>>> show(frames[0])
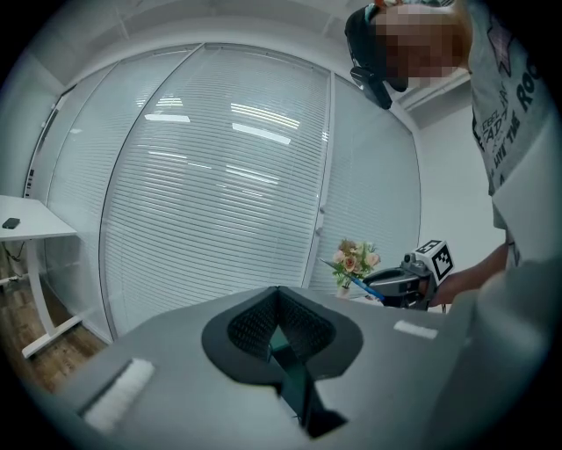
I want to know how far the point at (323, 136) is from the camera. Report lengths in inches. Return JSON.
{"estimate_in": 25.2}
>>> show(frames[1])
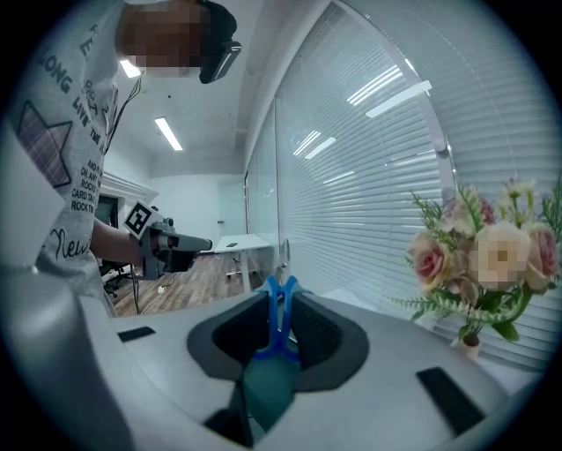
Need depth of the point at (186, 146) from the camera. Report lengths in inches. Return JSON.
{"estimate_in": 124.4}
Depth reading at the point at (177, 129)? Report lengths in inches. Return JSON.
{"estimate_in": 92.7}
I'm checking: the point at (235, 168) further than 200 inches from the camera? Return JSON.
{"estimate": false}
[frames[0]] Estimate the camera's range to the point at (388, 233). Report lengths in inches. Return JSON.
{"estimate_in": 29.2}
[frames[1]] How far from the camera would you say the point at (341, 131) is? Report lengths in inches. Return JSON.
{"estimate_in": 17.7}
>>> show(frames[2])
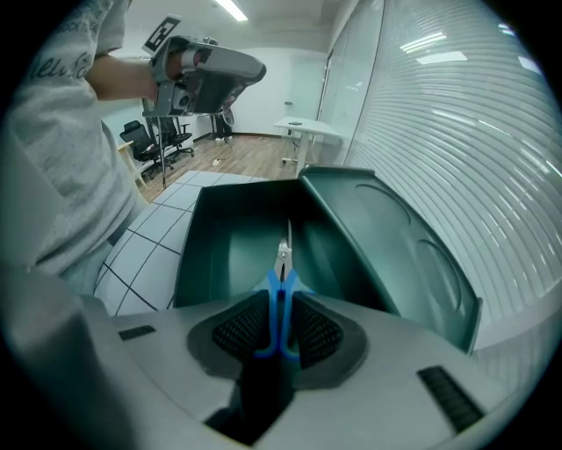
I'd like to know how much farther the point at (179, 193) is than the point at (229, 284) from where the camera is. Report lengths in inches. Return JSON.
{"estimate_in": 3.5}
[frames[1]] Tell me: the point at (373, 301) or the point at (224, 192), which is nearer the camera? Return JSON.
{"estimate": "point at (373, 301)"}
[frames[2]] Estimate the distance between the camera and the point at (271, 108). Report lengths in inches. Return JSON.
{"estimate_in": 112.7}
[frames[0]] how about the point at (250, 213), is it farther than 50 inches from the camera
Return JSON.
{"estimate": false}
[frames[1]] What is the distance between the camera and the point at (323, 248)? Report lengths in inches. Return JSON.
{"estimate_in": 24.9}
